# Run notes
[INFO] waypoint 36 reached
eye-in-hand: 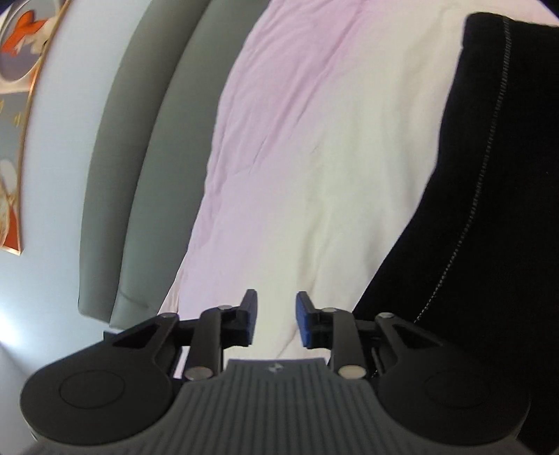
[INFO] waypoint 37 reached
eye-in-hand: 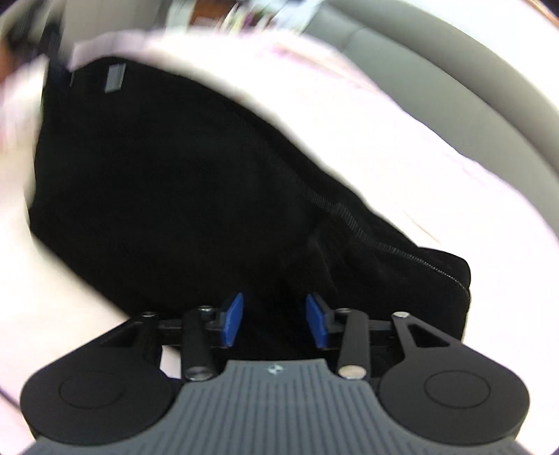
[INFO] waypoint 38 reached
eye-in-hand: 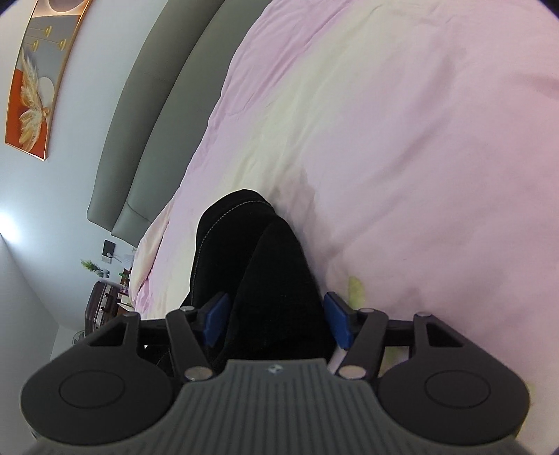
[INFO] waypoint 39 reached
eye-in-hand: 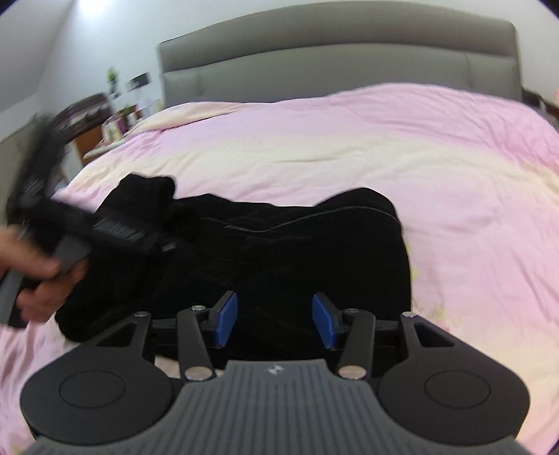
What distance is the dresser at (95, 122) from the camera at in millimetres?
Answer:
1518
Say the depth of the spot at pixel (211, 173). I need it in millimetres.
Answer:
515
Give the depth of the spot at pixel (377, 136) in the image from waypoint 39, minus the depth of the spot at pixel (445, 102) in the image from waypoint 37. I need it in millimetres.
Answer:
-186
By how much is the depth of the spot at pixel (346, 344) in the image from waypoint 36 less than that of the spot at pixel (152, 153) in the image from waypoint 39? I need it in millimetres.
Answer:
639
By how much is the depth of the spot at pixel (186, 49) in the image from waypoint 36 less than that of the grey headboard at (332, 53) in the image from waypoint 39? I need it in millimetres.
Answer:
254
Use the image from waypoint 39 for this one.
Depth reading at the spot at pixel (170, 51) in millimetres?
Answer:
1149
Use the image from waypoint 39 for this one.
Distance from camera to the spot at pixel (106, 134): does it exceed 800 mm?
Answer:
Yes.
